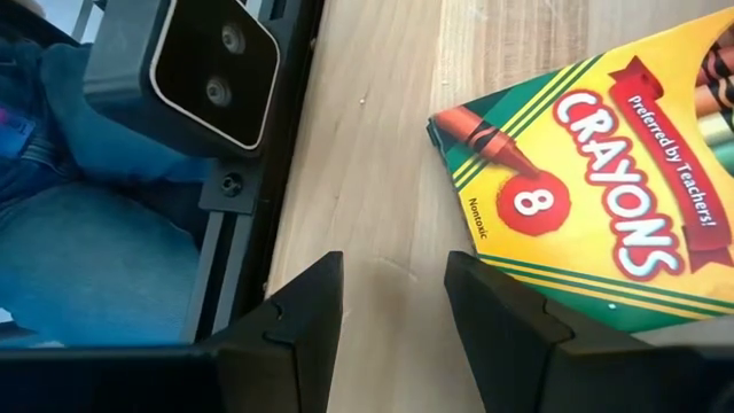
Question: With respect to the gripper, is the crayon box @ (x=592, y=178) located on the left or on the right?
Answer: right

